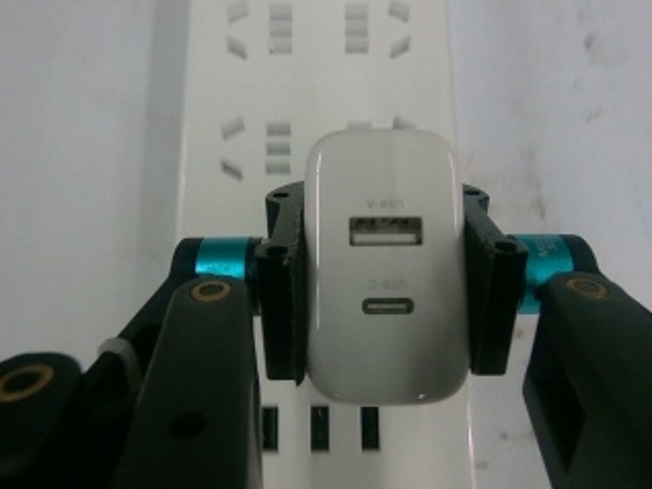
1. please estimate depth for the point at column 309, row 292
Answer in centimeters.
around 9.5 cm
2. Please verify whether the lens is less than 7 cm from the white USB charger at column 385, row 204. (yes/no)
no
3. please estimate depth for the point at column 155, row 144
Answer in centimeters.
around 17.3 cm
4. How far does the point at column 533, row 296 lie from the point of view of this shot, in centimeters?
around 8.7 cm
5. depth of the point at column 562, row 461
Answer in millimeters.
around 68 mm
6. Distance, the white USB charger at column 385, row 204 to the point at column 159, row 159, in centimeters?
around 11.0 cm
